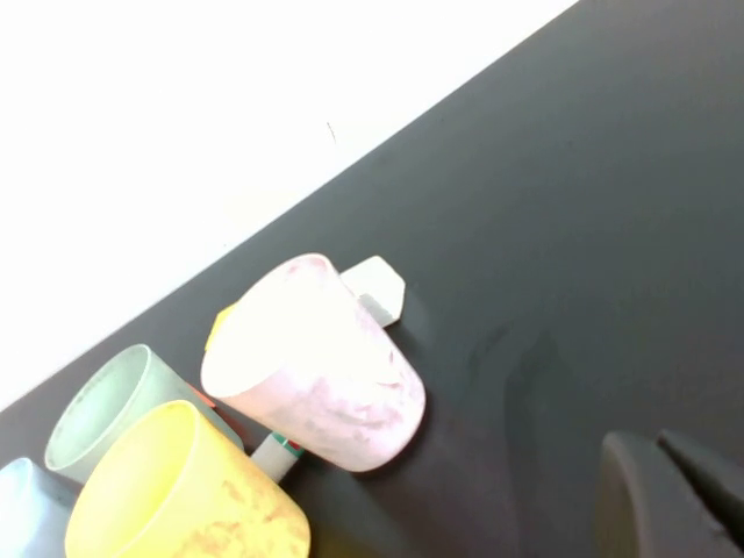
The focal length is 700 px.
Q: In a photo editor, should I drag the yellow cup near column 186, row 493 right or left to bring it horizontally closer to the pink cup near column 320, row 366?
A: right
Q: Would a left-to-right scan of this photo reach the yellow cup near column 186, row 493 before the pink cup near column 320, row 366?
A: yes
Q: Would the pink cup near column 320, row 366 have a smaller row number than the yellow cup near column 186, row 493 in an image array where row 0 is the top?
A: yes
